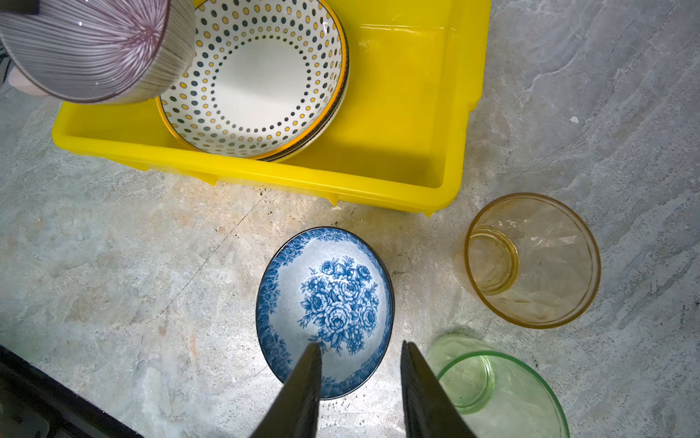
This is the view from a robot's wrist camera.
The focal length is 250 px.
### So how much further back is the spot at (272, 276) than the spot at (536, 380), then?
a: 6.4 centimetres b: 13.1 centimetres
a

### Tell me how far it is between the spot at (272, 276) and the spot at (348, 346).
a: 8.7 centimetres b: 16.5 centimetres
a

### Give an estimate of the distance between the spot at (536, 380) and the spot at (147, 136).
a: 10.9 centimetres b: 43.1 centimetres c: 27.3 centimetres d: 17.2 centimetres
b

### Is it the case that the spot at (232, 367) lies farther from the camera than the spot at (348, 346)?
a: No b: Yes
b

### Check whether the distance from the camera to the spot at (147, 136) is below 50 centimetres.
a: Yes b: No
a

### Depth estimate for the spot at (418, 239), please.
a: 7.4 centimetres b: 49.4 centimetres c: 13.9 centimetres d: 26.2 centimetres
d

